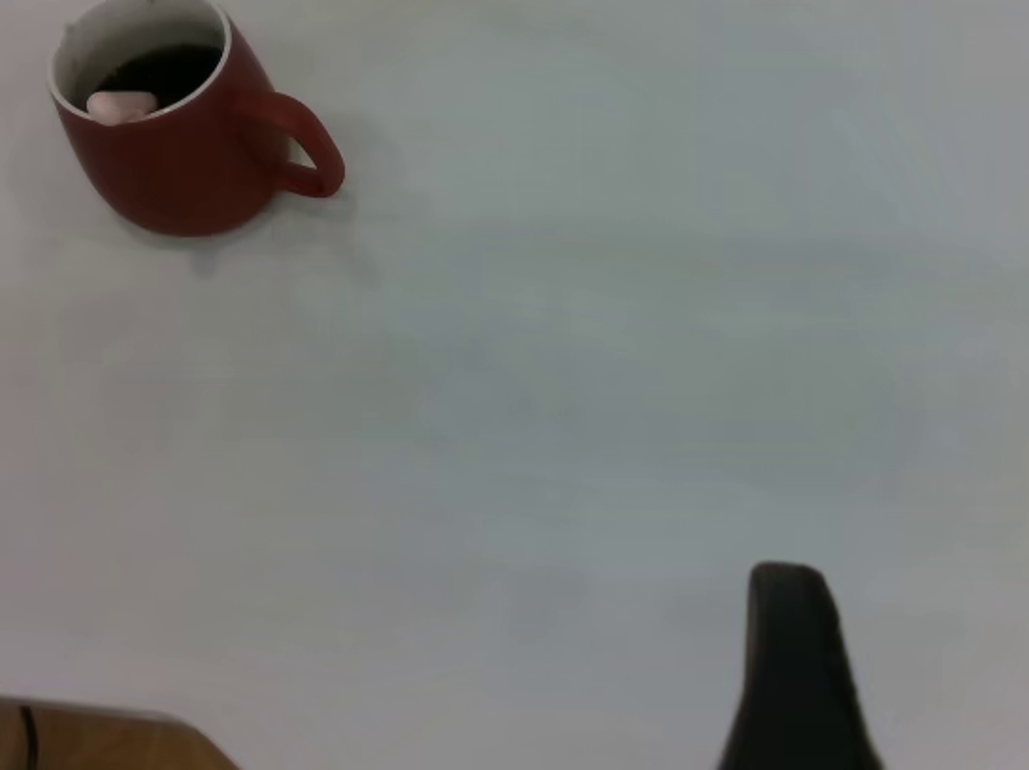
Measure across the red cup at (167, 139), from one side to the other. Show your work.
Real size ≈ 10.2 cm
Edge pixels: (102, 197), (258, 61)
Size in the image = √((258 − 102)² + (197 − 61)²) = 207 px
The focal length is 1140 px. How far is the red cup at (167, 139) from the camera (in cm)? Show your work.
Depth = focal length × real size ÷ size in the image = 1140 × 10.2 ÷ 207 = 56.2 cm
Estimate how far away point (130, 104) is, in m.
0.52
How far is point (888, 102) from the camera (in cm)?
61.1
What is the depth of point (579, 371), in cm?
53.6
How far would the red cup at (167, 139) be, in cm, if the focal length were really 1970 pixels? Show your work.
Depth = focal length × real size ÷ size in the image = 1970 × 10.2 ÷ 207 = 97.1 cm
